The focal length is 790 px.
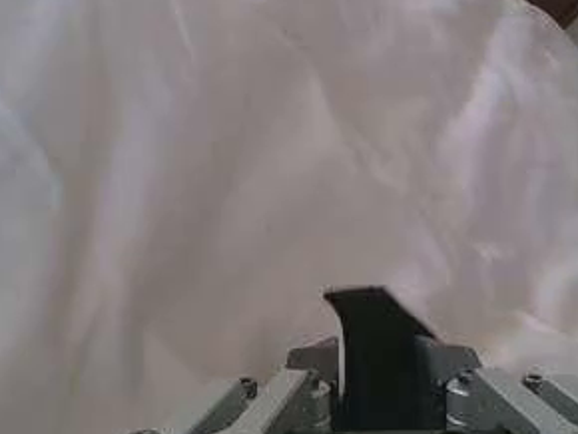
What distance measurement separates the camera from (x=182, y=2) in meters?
0.296

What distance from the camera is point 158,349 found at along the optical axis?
20.3 centimetres

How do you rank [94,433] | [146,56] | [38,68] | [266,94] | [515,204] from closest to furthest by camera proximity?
[94,433]
[38,68]
[146,56]
[266,94]
[515,204]

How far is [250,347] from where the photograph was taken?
0.765 ft

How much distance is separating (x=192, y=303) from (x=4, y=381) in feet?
0.222

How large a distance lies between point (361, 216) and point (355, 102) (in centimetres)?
13.1

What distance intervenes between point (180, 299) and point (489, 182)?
337 mm

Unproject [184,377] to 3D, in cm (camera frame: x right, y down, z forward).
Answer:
(-2.7, 4.1, 20.7)

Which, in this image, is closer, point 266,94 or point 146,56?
point 146,56

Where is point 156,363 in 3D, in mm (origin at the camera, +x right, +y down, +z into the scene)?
(-33, 36, 200)

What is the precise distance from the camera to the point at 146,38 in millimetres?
262

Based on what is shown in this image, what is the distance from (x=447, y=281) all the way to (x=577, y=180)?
0.369m

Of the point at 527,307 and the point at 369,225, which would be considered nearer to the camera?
the point at 369,225

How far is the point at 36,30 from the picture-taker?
0.219 metres

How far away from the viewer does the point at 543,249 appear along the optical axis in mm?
507

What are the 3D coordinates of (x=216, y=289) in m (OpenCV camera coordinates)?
(-0.021, 0.021, 0.234)

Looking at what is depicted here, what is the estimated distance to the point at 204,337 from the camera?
22.0 cm

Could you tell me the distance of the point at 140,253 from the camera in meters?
0.214

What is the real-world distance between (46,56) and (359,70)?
277 mm

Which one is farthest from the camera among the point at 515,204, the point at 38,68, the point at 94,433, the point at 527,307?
the point at 515,204

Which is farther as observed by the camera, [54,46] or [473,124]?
[473,124]

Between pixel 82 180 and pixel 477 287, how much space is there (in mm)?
222

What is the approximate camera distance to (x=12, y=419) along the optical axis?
16.1 centimetres
